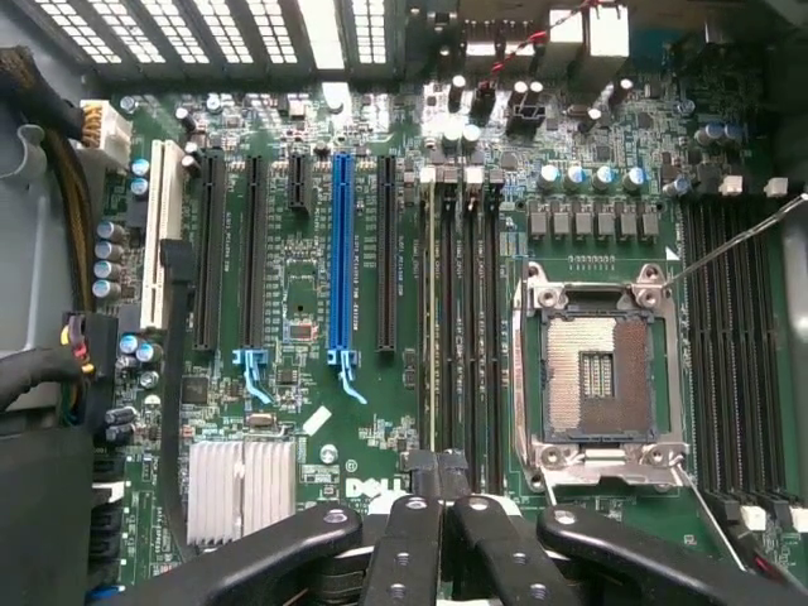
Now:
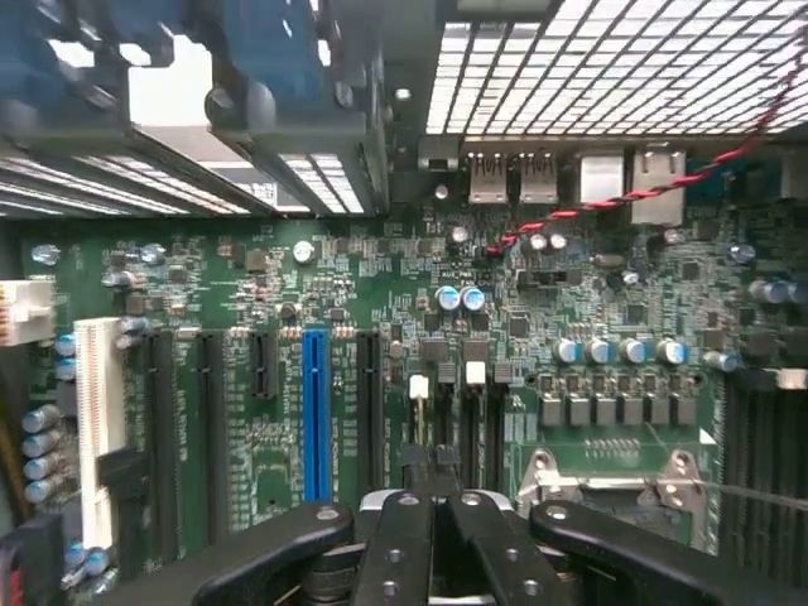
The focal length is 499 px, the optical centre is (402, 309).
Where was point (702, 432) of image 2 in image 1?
[667, 251]
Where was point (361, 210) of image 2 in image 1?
[384, 60]
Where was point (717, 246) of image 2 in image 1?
[665, 103]
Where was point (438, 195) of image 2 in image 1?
[442, 52]
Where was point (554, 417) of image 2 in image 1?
[541, 227]
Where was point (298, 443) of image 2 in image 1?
[325, 256]
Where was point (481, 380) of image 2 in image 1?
[479, 180]
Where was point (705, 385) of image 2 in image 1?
[665, 211]
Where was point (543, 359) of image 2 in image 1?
[529, 188]
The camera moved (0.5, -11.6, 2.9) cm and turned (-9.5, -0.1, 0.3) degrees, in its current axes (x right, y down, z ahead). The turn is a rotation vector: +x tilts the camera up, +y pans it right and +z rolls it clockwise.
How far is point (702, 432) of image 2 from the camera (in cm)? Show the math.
Match in image 1: (667, 251)
Lens distortion: small
Corrected for the turn = (667, 251) rotated by (9.5, 0.1, -0.3) degrees = (677, 163)
Parallax in y = 163 - 432 = -269 px
Pixels from centre = 163 - 309 = -146 px
Depth = (focal length * move down - pixels from centre * move ahead) / parallax = (499 * (-11.6) - (-146) * 2.9) / (-269) = (-5788.4 - (-423.4)) / (-269) = -5365 / (-269) = 19.9 cm
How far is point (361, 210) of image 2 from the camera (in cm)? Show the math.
Match in image 1: (384, 60)
Lens distortion: small
Corrected for the turn = (384, 60) rotated by (9.5, 0.1, -0.3) degrees = (381, -54)
Parallax in y = -54 - 210 = -264 px
Pixels from centre = -54 - 309 = -363 px
Depth = (focal length * move down - pixels from centre * move ahead) / parallax = (499 * (-11.6) - (-363) * 2.9) / (-264) = (-5788.4 - (-1052.7)) / (-264) = -4735.7 / (-264) = 17.9 cm
